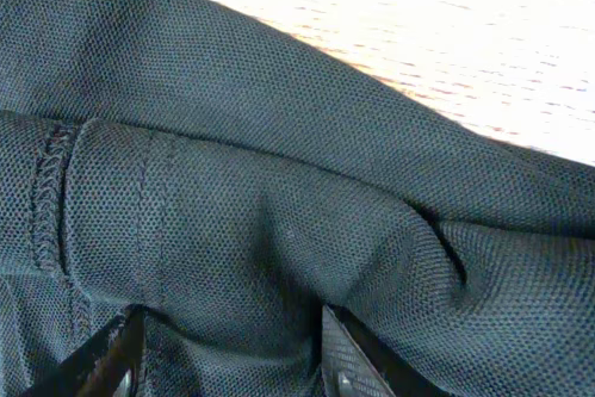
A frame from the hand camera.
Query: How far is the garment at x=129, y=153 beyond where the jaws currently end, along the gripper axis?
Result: 12 mm
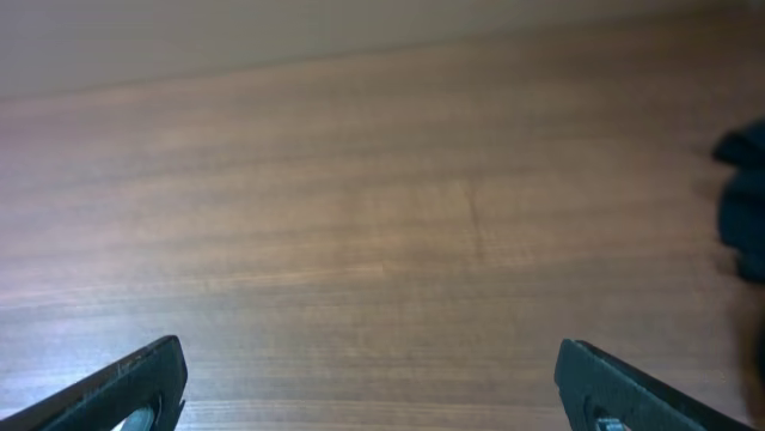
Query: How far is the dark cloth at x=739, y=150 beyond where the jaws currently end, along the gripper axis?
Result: 256 mm
